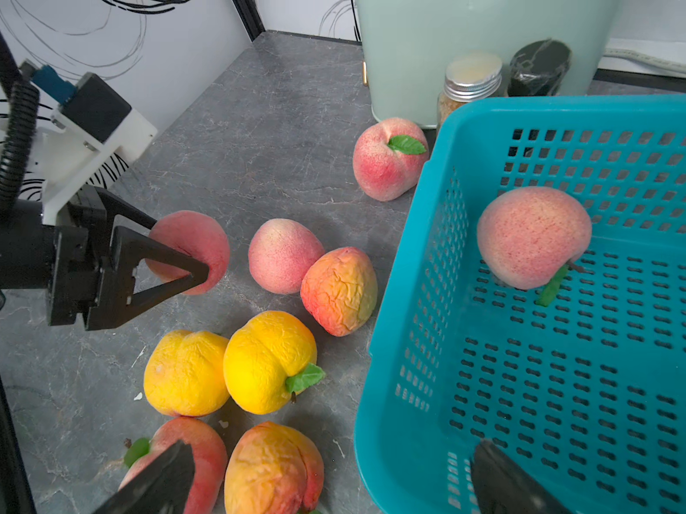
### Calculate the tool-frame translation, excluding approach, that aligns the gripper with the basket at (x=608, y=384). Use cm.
20 centimetres right; 8 centimetres down

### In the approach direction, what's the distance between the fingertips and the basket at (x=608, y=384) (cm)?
9 centimetres

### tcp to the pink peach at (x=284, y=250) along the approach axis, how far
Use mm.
182 millimetres

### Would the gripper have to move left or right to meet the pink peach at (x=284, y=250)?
left

